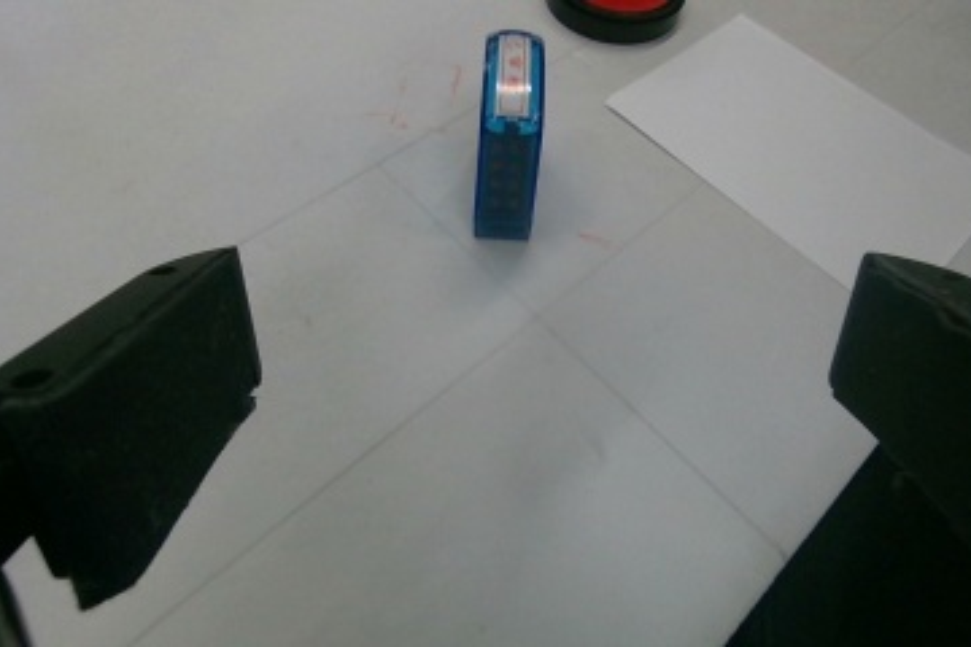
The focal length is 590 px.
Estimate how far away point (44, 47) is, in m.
0.253
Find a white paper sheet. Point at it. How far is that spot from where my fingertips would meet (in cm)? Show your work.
Where the fingertips would meet: at (530, 298), depth ≈ 10.8 cm
White paper sheet: at (856, 184), depth ≈ 24.7 cm
Forward = object depth - fingertip depth = 24.7 - 10.8 = 13.9 cm
Right of the fingertips ≈ 14.5 cm
Down from the fingertips ≈ -5.5 cm
Straight-line distance = √(forward² + right² + down²) = √(13.9² + 14.5² + (-5.5)²) = 20.8 cm
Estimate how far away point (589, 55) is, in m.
0.275
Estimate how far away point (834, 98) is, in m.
0.273
